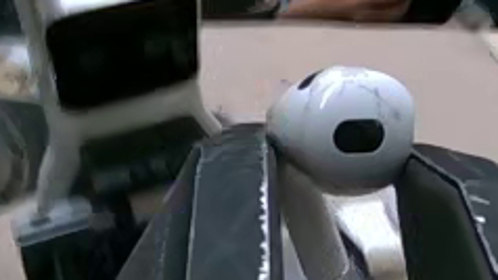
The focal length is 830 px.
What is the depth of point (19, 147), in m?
0.30
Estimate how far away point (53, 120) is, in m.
0.23
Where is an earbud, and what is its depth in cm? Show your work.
Pixel: (342, 124)
Edges: (268, 130), (413, 130)
Span in the image = 413 − 268 = 145 px
Physical span ≈ 1.7 cm
Distance from the camera = focal length × physical span ÷ span in the image = 830 × 1.7 ÷ 145 = 9.7 cm
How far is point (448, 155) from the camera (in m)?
0.09
